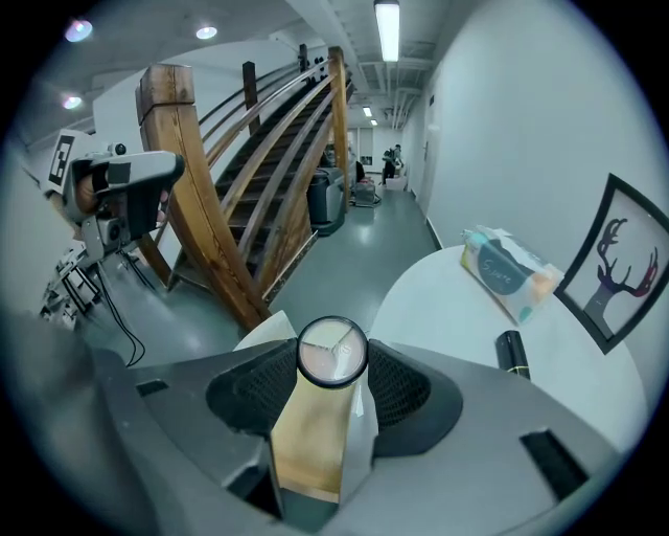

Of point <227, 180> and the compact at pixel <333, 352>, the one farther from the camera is point <227, 180>.
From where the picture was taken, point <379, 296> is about 43.9 inches away.
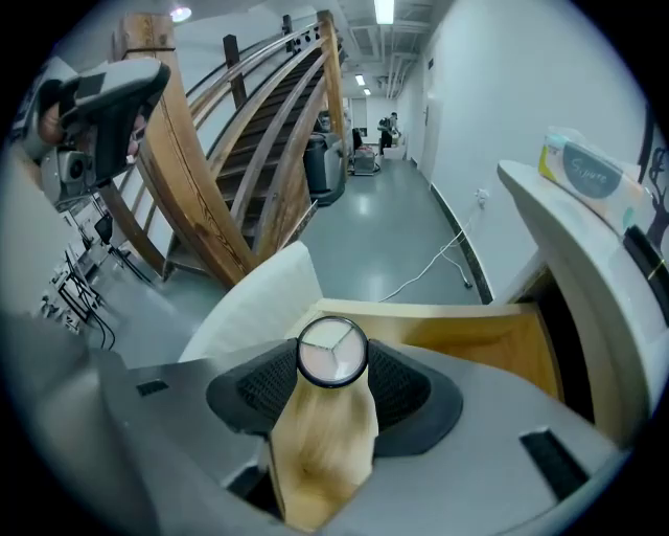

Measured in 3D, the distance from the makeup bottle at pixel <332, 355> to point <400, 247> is 45.3 inches.
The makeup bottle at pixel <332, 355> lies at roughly 3.8 inches from the camera.
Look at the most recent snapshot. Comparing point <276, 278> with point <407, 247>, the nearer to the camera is point <276, 278>.
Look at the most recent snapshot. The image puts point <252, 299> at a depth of 4.0 inches.
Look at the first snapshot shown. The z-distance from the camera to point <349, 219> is 84.4 inches.
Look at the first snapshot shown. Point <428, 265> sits 7.9 inches from the camera.
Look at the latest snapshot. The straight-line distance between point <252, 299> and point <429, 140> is 111.5 inches.
